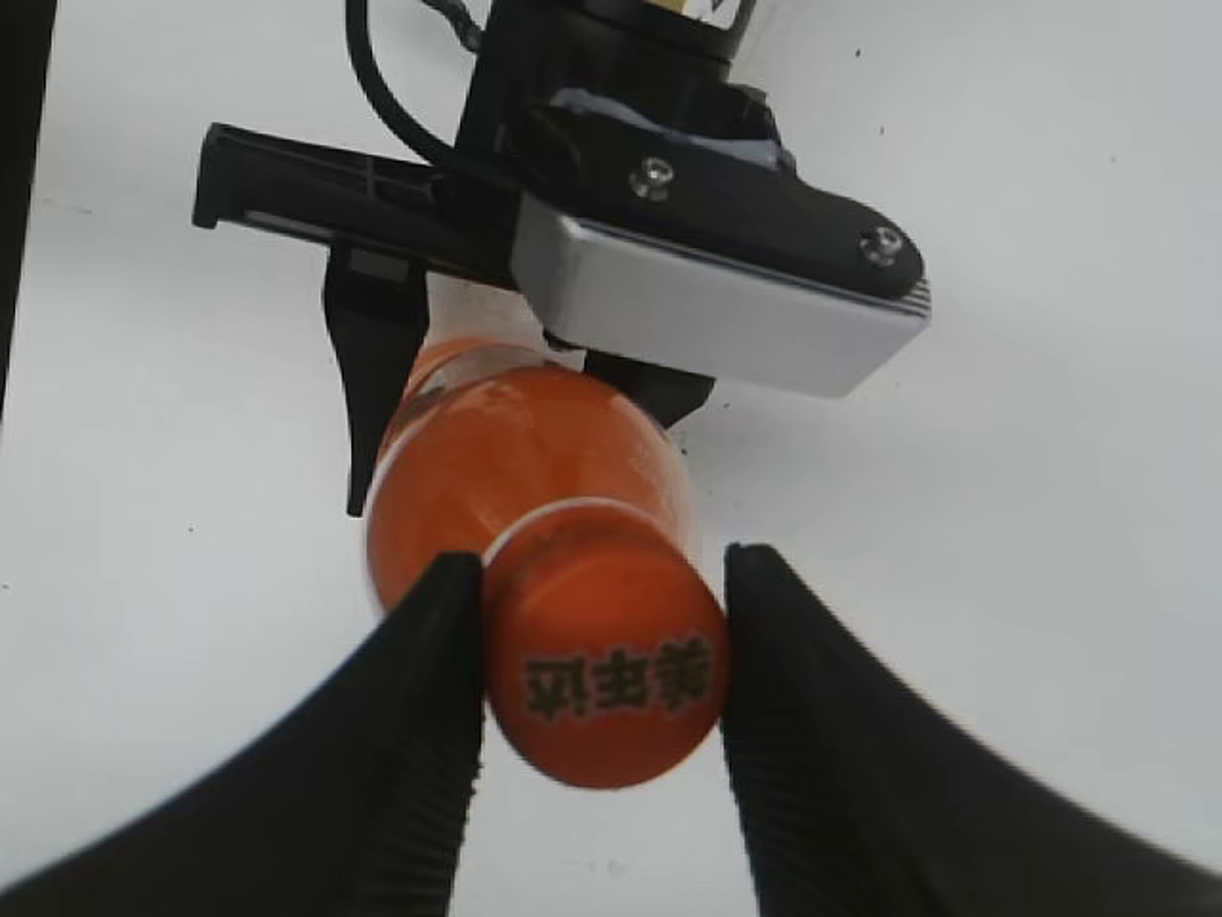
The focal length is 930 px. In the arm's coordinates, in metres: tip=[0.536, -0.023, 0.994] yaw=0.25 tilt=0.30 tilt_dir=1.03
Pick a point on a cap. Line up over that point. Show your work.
Cap: at (602, 679)
Spot straight below the gripper: (607, 620)
Gap right in the image ≈ -0.001 m
Gap up in the image ≈ -0.007 m
Image right, in the arm's axes = (cos(yaw), sin(yaw)) = (cos(0.25), sin(0.25)) = (0.969, 0.247)
Image up, in the arm's axes = (-sin(yaw), cos(yaw)) = (-0.247, 0.969)
Move = gap right * image right + gap up * image up = -0.001 * (0.969, 0.247) + (-0.007) * (-0.247, 0.969) = (0.001, -0.007) m
Goal = tip + move = (0.536, -0.023) + (0.001, -0.007) = (0.537, -0.030) m
Length of the move = sqrt(0.001^2 + (-0.007)^2) = 0.007 m
Lined up before moving (within 0.02 m)? 0.007 < 0.02, so yes
